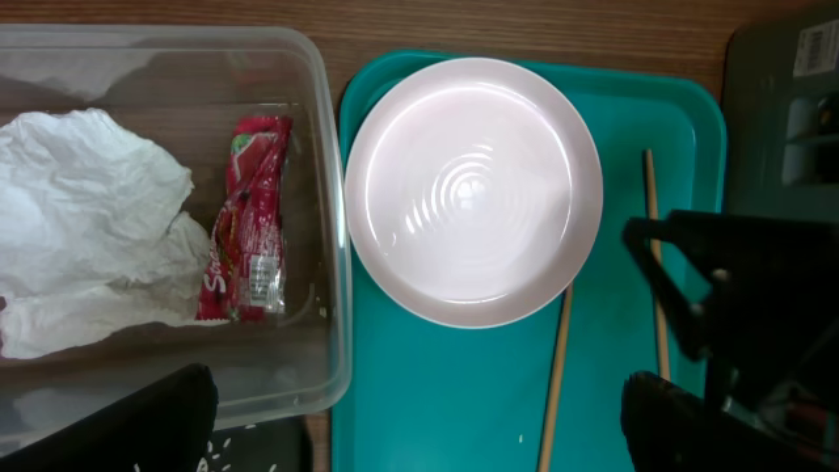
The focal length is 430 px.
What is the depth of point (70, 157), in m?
0.250
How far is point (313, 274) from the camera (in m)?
0.300
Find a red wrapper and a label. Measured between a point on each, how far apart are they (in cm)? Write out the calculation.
Red wrapper: at (240, 296), depth ~ 26.3 cm
Label: at (817, 50), depth ~ 28.9 cm
Gap across the image ~ 41.7 cm
Depth gap = 28.9 - 26.3 = 2.6 cm
Distance = sqrt(gap across the image**2 + depth gap**2) = sqrt(41.7**2 + 2.6**2) = 41.8 cm
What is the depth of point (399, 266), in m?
0.304
